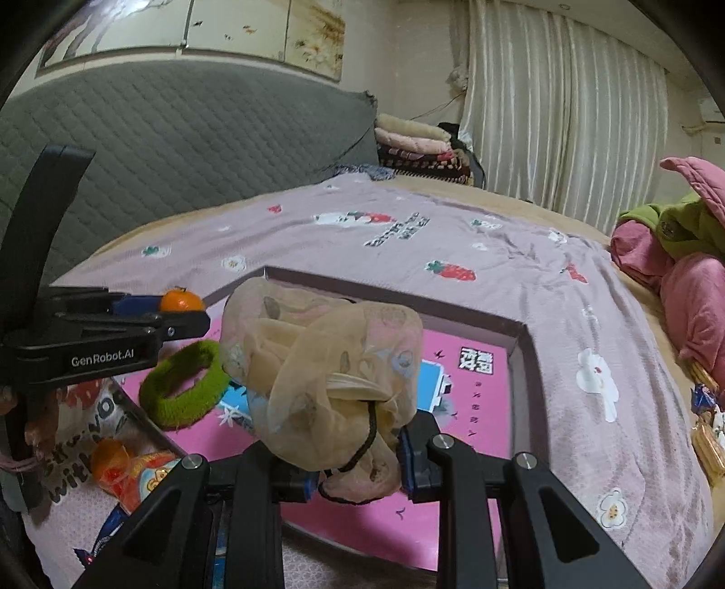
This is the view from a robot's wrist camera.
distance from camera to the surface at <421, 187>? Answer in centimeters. 113.1 centimeters
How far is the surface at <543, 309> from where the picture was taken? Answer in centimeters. 31.9 centimeters
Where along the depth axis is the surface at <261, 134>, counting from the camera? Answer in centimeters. 83.5 centimeters
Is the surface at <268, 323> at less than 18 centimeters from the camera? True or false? True
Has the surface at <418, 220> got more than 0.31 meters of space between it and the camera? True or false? True
